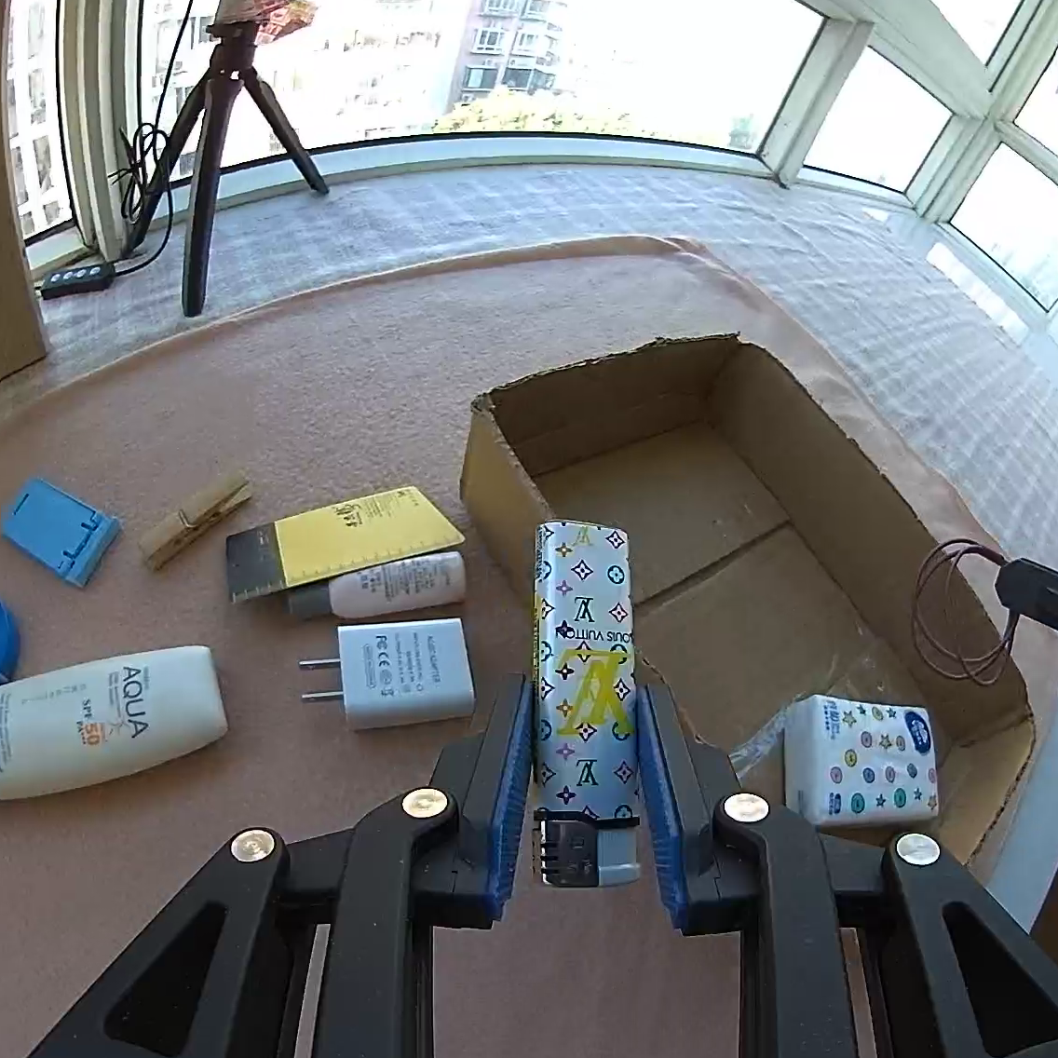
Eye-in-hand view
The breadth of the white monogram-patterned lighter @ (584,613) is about 2.0 cm.
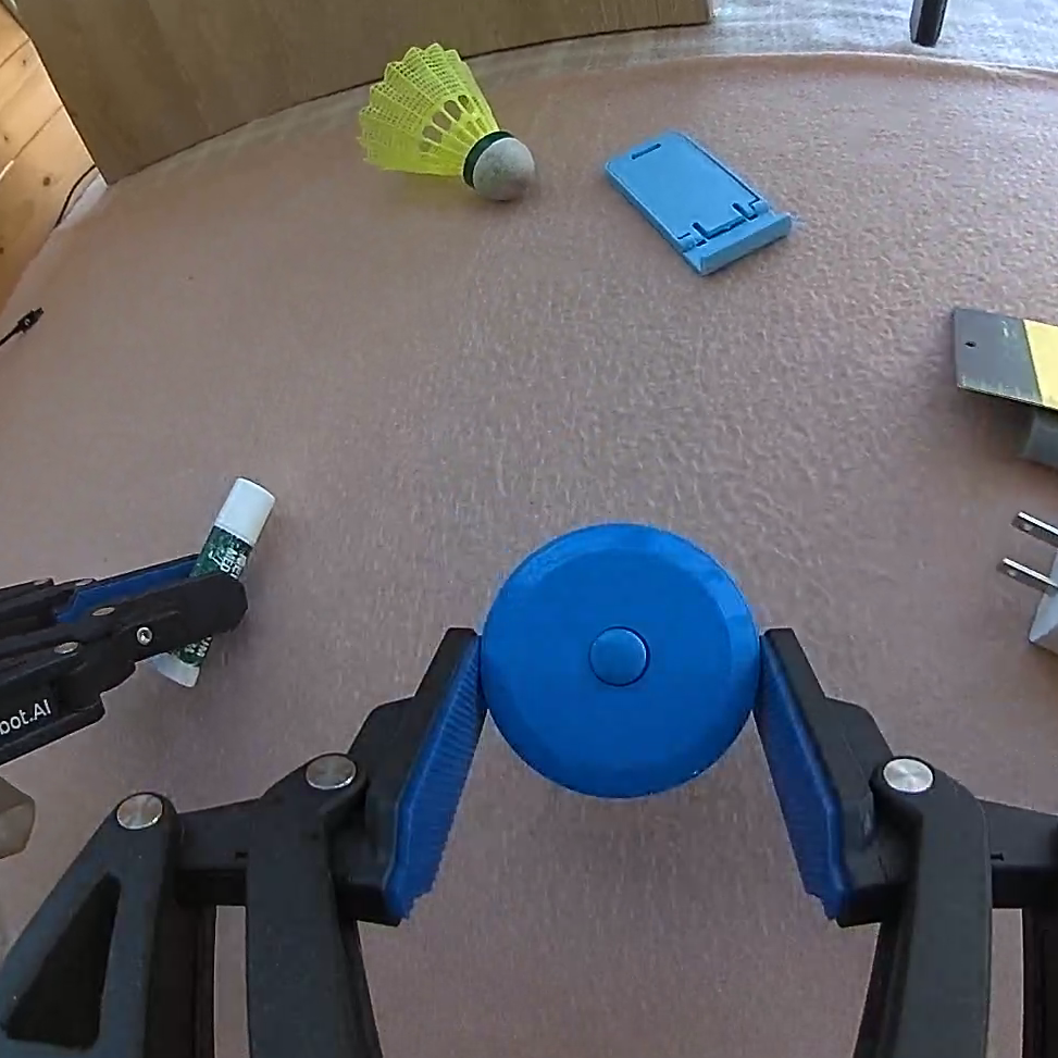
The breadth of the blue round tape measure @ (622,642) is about 4.7 cm.
